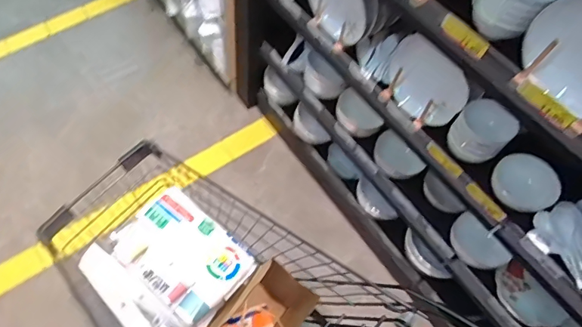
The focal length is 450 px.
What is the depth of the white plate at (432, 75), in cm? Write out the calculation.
Edges: (393, 51), (460, 112)
Actual span ≈ 20.8 cm
Span in pixels = √((460 − 393)² + (112 − 51)²) = 91 px
Depth = focal length × actual span / span in pixels = 450 × 20.8 / 91 = 102.9 cm
